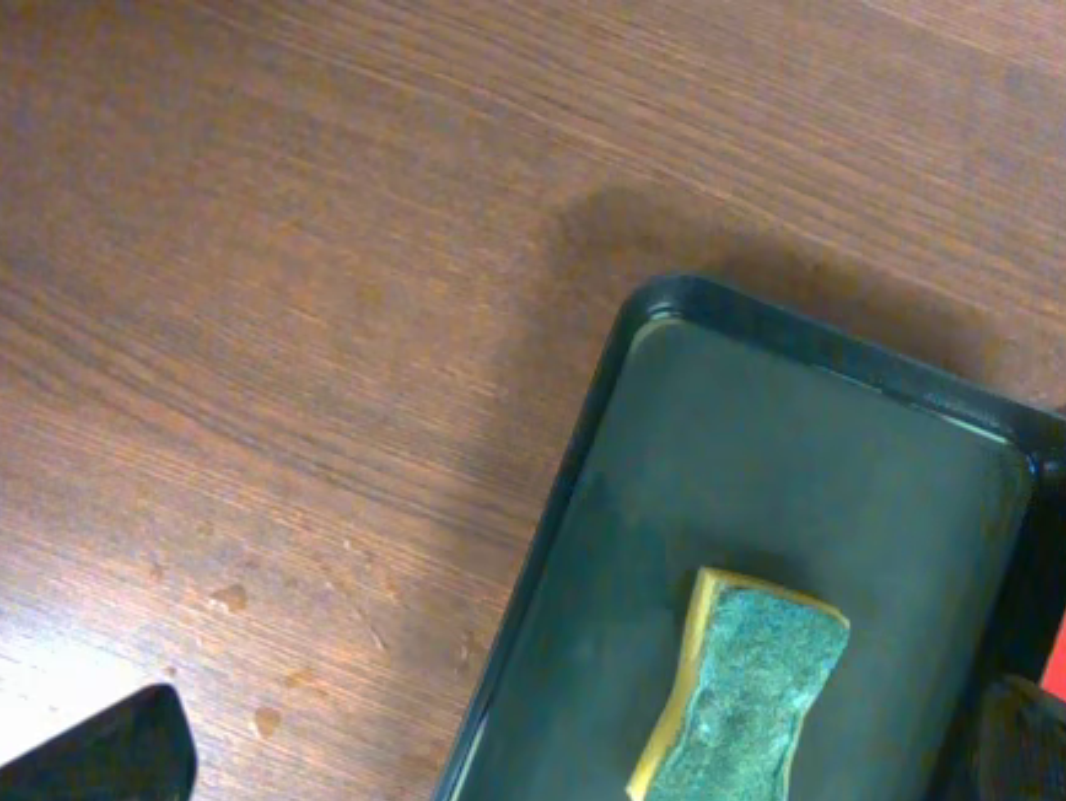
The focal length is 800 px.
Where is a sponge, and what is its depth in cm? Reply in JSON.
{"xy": [765, 647], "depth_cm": 29.5}
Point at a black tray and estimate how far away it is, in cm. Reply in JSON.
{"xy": [787, 458], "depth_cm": 32.3}
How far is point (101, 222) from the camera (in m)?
0.327
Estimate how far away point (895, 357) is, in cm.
29.0
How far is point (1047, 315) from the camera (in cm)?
33.3
